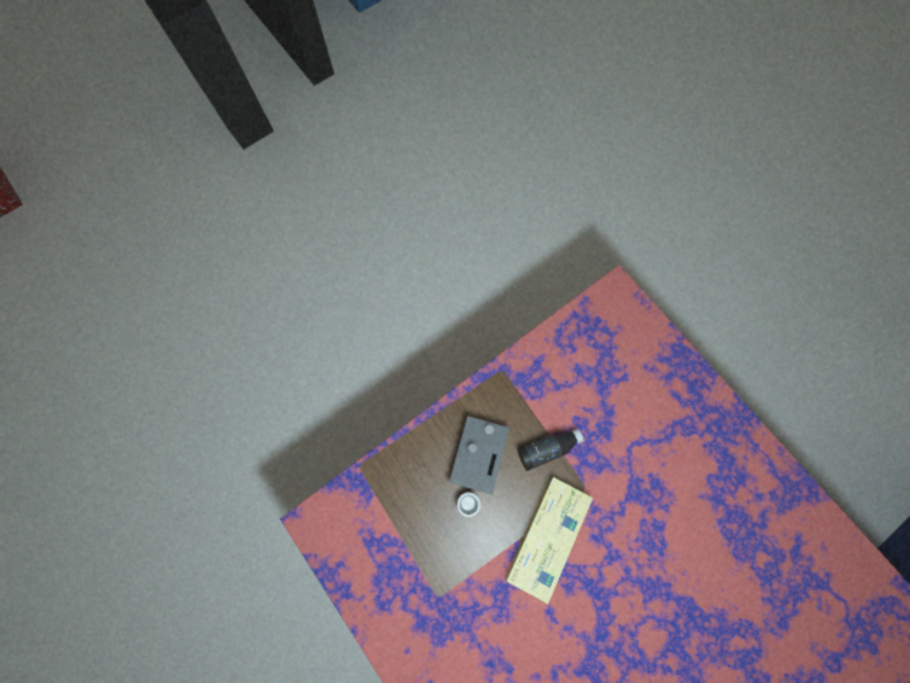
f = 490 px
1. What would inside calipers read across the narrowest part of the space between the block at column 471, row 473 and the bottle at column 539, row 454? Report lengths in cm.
2.8 centimeters
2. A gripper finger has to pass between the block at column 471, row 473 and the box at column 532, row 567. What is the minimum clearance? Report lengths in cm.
10.0 centimeters
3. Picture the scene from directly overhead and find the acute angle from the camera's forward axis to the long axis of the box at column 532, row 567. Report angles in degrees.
26 deg
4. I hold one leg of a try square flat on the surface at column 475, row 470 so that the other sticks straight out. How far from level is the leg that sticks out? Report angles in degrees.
90 deg
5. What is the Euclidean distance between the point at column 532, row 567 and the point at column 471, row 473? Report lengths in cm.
22.3 centimeters
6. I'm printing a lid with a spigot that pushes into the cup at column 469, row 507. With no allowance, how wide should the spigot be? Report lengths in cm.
4.1 centimeters
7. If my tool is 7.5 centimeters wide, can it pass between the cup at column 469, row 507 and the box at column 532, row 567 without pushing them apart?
yes
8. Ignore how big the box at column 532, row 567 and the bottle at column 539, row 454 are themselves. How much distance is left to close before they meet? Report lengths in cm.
3.2 centimeters
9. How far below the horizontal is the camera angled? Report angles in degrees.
75 deg
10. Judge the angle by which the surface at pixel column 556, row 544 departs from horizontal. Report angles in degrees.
0 deg
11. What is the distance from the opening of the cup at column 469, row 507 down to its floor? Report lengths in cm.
3.9 centimeters
